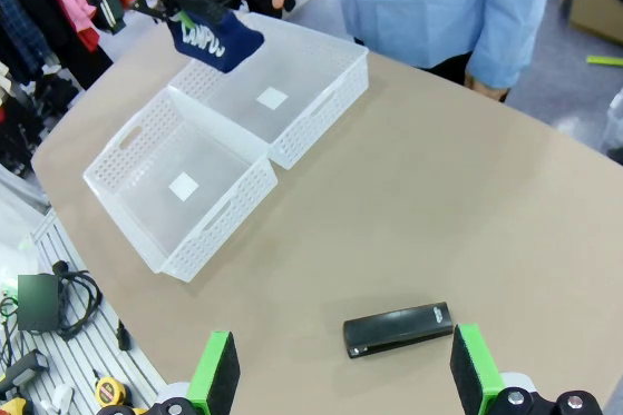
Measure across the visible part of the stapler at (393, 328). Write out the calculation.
Real span ≈ 11.2 cm
Opposite edges: (344, 341), (449, 315)
Span in the image = √((449 − 344)² + (341 − 315)²) = 108 px
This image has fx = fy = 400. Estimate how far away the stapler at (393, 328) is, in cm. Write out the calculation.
Depth = focal length × real span ÷ span in the image = 400 × 11.2 ÷ 108 = 41.5 cm
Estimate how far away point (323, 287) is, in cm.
48.6
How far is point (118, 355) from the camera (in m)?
0.66
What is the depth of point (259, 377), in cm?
45.2
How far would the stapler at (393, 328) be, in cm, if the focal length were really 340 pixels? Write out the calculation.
Depth = focal length × real span ÷ span in the image = 340 × 11.2 ÷ 108 = 35.3 cm
